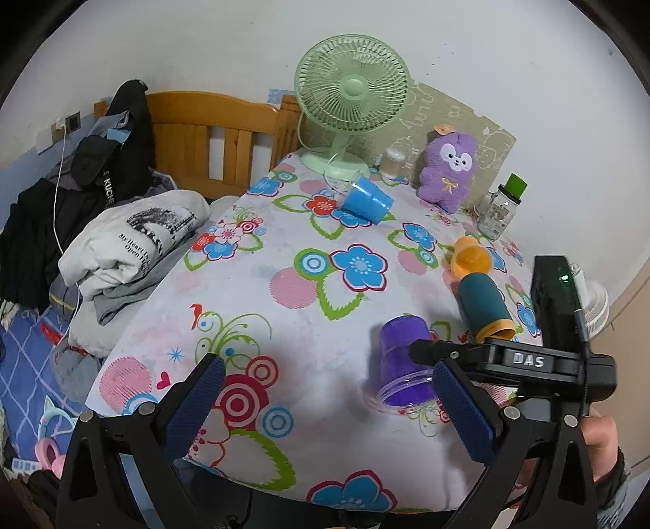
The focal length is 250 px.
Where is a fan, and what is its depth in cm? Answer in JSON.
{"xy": [353, 83], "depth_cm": 33.4}
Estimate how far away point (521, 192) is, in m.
0.454
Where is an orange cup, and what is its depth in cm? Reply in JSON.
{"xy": [470, 258], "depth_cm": 40.4}
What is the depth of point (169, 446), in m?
0.054
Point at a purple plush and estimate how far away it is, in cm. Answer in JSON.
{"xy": [445, 179], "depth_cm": 52.9}
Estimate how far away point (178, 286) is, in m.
0.251
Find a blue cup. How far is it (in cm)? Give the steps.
Pixel: (366, 201)
Endpoints: (349, 190), (389, 210)
Size in the image = sqrt((389 - 349)^2 + (210 - 190)^2) = 45 px
Real size ≈ 7.4 cm
Depth = focal length * real size / size in the image = 250 * 7.4 / 45 = 41.1 cm
